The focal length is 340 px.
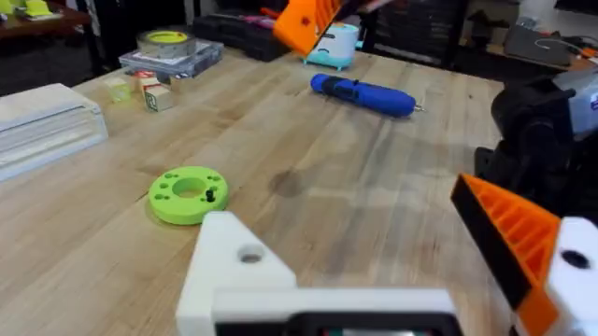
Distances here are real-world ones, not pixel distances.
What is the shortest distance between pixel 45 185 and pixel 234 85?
1.249ft

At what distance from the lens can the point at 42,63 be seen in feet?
8.91

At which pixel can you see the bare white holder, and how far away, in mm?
(234, 266), 129 mm

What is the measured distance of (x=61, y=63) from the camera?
8.956 ft

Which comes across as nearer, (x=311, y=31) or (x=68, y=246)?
(x=311, y=31)

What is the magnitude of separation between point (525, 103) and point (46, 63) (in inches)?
131.89

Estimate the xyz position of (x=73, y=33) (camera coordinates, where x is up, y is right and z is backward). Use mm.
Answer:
(1287, -2075, -3161)

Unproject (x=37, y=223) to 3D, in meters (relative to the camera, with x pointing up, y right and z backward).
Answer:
(-0.056, -0.275, -0.361)

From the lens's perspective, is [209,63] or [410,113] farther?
[209,63]

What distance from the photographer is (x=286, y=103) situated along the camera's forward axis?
64.5 cm

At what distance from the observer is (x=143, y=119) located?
0.55 metres

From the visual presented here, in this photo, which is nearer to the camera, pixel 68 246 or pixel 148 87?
pixel 68 246

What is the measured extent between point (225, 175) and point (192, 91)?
0.891 feet

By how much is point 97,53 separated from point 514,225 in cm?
296.7

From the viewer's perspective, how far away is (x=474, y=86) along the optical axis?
80.9 cm

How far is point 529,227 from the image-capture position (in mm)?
145

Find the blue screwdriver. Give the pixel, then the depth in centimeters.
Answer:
[363,95], 63.7 centimeters

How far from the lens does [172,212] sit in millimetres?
367

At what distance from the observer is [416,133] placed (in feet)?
1.96
